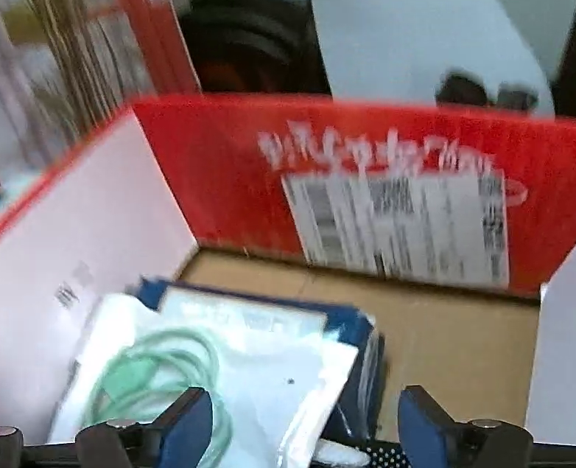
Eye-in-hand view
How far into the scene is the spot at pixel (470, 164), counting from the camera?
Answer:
Somewhere near 273 mm.
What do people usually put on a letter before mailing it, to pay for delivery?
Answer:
A postage stamp
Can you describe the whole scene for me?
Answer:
The camera looks closely into an open container with white sides and a red panel bearing a white striped label. Inside are a pale, see-through packet with a looped green cord and a dark blue item, resting on a tan surface. Dark gripper tips show along the bottom edge, and the background is blurred.
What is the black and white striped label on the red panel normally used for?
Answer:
It looks like a barcode, which is normally scanned to identify or price a product.
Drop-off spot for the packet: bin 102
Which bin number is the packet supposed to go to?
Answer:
The packet should go to bin 102.
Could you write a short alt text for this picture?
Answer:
A blurry close-up of a red and white container holding a clear packet with a coiled green cord and a dark blue item.
